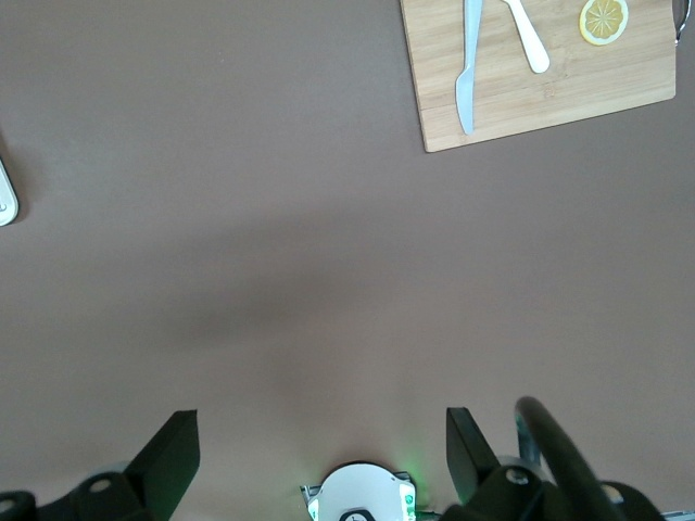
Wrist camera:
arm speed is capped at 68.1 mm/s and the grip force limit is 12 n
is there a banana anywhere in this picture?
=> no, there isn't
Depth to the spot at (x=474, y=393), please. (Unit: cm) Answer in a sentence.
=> The camera sees the spot at (x=474, y=393) at a depth of 67.0 centimetres.
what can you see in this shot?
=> a wooden board with a pale blue knife, a white handle and a lemon slice on it, a white object at the left edge, and black gripper parts with a white rounded piece at the bottom.
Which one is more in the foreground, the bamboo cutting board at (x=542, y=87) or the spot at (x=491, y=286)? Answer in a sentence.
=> Looking at the bamboo cutting board at (x=542, y=87) and the spot at (x=491, y=286), the camera sits closer to the bamboo cutting board at (x=542, y=87).
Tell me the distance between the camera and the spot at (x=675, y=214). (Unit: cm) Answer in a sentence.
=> The z-distance from the camera to the spot at (x=675, y=214) is 58.9 centimetres.
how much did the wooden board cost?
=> can't tell from a photo
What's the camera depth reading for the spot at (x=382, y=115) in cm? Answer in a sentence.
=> The spot at (x=382, y=115) appears at a camera distance of 55.3 centimetres.
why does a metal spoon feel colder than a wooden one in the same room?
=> metal conducts heat away from your hand faster than wood does.
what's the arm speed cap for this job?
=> the arm speed is capped at 68.1 mm/s.
